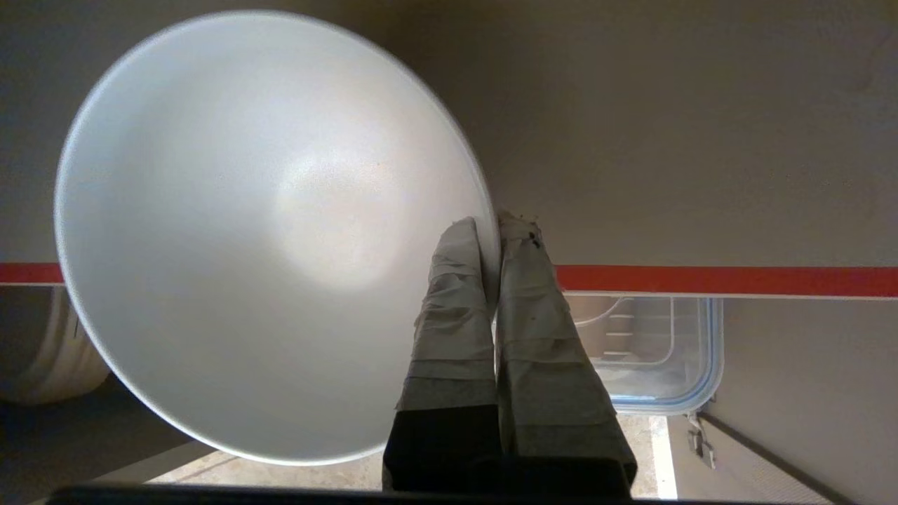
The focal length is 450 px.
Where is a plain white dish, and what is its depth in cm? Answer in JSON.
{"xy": [269, 179], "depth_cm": 16.1}
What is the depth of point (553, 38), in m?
0.18
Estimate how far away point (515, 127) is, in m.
0.18
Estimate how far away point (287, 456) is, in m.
0.12
